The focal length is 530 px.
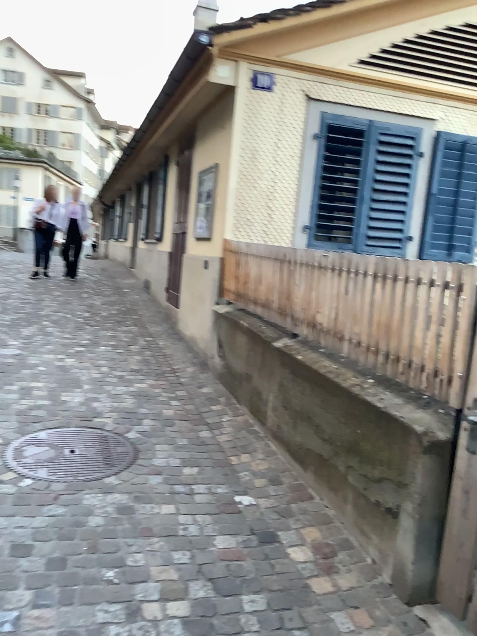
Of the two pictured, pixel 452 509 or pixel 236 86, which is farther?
pixel 236 86

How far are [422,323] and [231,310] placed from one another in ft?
8.19

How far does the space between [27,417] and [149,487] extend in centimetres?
116

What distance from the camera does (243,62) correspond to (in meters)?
4.86

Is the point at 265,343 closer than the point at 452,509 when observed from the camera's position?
No

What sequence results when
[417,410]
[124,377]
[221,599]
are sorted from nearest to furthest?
1. [221,599]
2. [417,410]
3. [124,377]

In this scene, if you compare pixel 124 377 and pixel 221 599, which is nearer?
pixel 221 599

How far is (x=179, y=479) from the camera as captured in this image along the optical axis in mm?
2875

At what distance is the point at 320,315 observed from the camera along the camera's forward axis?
10.4ft

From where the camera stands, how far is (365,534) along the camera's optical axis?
244 centimetres

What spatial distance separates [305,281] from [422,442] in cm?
150

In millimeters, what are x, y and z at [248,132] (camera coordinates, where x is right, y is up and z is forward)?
(101, 1674, 4934)

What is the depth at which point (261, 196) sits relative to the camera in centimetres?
496

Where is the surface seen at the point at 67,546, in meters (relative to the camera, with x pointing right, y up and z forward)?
(-0.71, -0.98, 2.19)

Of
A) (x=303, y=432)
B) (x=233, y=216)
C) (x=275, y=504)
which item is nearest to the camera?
(x=275, y=504)

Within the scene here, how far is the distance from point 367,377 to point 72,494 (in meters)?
1.57

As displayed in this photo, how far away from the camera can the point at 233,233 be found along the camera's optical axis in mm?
4887

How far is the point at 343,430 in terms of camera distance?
2.66 metres

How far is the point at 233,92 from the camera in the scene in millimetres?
4883

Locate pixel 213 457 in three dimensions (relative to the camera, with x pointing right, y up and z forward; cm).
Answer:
(-14, -88, 320)

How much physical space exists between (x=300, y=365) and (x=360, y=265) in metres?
0.74

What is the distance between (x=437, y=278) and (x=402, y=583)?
4.11 feet

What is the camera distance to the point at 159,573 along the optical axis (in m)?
2.09
